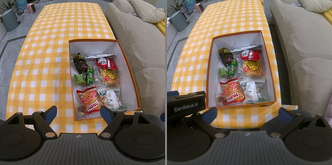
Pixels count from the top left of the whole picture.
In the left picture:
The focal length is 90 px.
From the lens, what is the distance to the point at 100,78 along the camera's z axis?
0.362m

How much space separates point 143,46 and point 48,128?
2.382ft

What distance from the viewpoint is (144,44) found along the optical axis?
21.47 inches

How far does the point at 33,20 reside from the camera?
4.017 feet

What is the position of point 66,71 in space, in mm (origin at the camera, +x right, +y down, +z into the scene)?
(-70, -48, 409)

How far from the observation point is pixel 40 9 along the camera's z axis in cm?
140.0

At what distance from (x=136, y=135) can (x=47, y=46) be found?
524 mm

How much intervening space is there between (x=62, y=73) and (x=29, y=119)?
0.333 m

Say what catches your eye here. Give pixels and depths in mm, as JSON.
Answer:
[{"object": "orange box", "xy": [127, 70], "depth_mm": 320}, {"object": "sofa", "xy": [141, 50], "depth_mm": 536}]

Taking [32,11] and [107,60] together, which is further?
[32,11]

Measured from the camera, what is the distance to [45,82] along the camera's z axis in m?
0.386

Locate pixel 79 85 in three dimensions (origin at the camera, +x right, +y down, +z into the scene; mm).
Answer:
(-10, 13, 362)

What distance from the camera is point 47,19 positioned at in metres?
0.580

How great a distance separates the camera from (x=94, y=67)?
15.16 inches

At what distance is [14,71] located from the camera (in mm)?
399

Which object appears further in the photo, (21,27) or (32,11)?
(32,11)

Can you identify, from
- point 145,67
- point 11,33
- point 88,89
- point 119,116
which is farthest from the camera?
point 11,33

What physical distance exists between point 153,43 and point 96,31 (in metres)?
0.488
